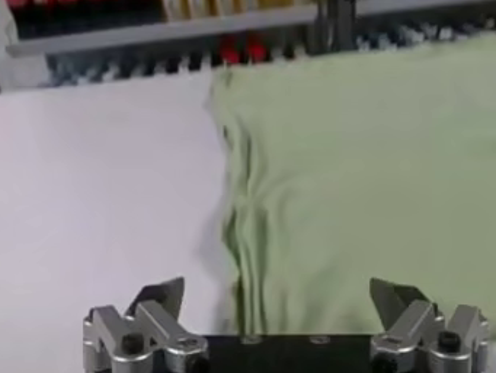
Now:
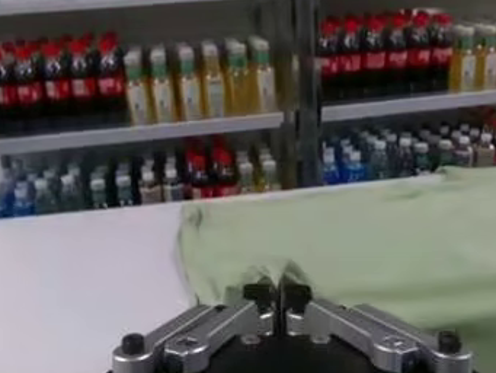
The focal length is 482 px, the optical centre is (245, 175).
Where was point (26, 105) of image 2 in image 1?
[65, 4]
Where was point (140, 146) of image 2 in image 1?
[176, 44]
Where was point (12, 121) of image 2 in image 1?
[52, 21]
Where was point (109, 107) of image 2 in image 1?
[144, 4]
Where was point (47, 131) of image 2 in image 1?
[86, 30]
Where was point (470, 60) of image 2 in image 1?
out of view
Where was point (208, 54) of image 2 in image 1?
out of view
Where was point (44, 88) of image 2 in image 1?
out of view
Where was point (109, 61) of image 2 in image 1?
out of view
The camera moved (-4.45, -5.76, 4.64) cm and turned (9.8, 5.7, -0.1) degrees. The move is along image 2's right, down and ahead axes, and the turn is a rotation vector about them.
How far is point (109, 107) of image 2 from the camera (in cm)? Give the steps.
Same point in image 1: (144, 4)
Lens distortion: small
Without the rotation = (144, 4) rotated by (-9.8, -5.7, 0.1) degrees = (99, 89)
Shift in y = 89 − 107 = -18 px
Pixels from centre = 89 − 175 = -86 px
Depth = (focal length × move down − pixels from centre × move ahead) / shift = (482 × (-5.76) − (-86) × 4.64) / (-18) = (-2776.32 − (-399.04)) / (-18) = -2377.28 / (-18) = 132.1 cm
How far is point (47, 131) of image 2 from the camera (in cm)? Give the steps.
Same point in image 1: (86, 30)
Lens distortion: small
Without the rotation = (86, 30) rotated by (-9.8, -5.7, 0.1) degrees = (38, 112)
Shift in y = 112 − 131 = -19 px
Pixels from centre = 112 − 175 = -63 px
Depth = (focal length × move down − pixels from centre × move ahead) / shift = (482 × (-5.76) − (-63) × 4.64) / (-19) = (-2776.32 − (-292.32)) / (-19) = -2484 / (-19) = 130.7 cm
